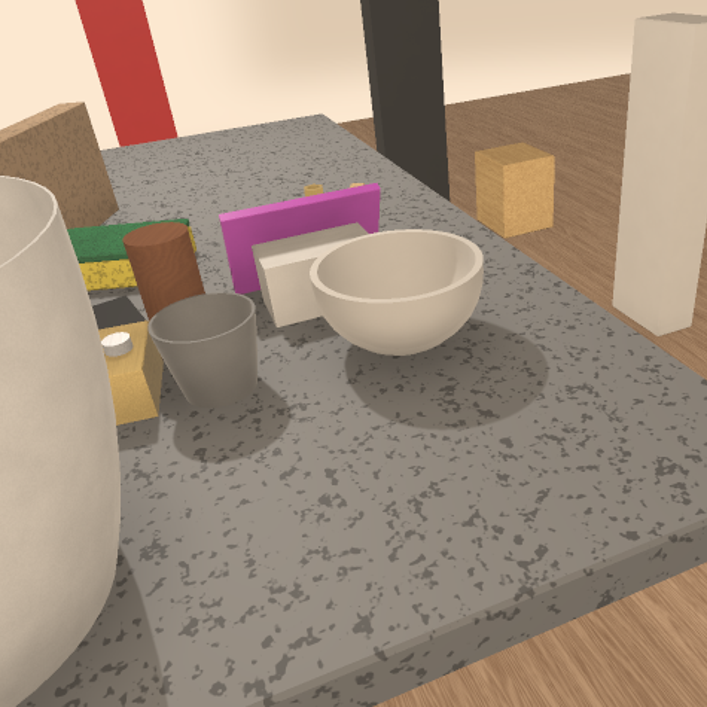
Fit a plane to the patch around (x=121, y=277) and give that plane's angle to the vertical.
About 0 degrees

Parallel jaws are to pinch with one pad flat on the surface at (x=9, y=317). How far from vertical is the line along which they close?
About 89 degrees

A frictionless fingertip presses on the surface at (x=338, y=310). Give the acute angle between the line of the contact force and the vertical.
About 86 degrees

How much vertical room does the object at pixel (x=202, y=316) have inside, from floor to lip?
About 5 centimetres

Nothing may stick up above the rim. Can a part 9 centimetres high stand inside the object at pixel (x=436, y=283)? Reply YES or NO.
NO

